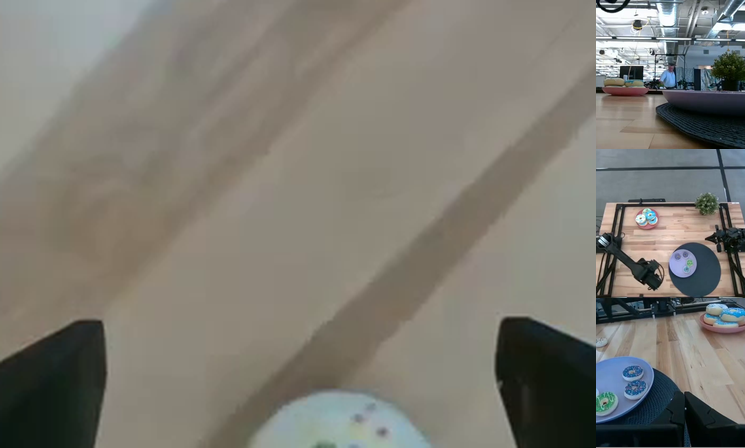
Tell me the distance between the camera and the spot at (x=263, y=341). 19.3cm
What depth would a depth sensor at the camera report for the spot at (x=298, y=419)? 18.6cm
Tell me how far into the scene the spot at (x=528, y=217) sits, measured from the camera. 18.6cm
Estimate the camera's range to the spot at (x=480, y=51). 17.9cm
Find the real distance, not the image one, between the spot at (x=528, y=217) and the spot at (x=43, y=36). 13.8cm
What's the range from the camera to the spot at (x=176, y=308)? 19.2cm
